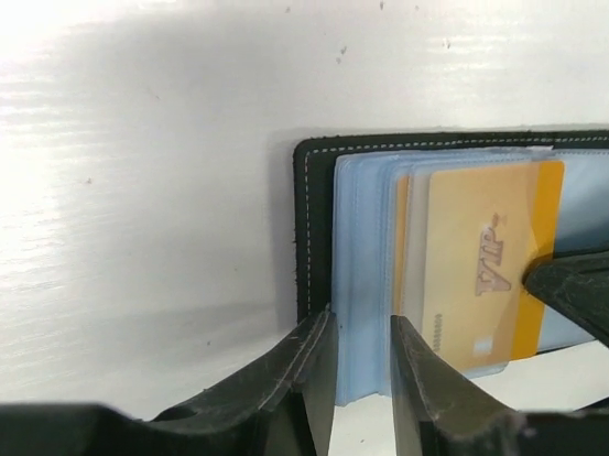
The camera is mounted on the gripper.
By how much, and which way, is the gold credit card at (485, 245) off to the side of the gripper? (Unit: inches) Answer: Right: 1.7 inches.
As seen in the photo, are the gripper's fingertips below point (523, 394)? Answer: No.
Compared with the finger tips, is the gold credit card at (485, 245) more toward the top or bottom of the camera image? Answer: Top.
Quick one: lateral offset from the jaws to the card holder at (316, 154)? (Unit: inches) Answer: Left: 0.5 inches.
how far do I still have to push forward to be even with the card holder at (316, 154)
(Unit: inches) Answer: Approx. 1.4 inches.
